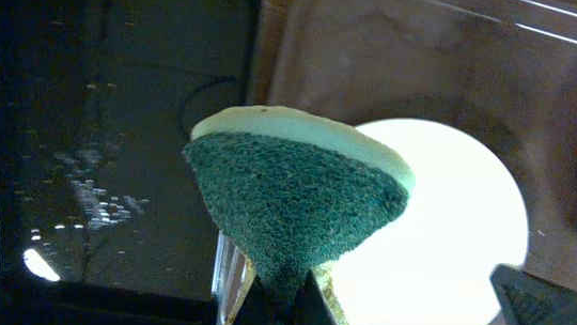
(1) Depth to the glossy black tray at (84,133), please.
Solution: Close to 9.5 in.
(2) Depth to the sponge at (298,202), please.
Solution: Close to 3.0 in.
(3) Depth to the spot at (516,76), please.
Solution: Close to 9.4 in.
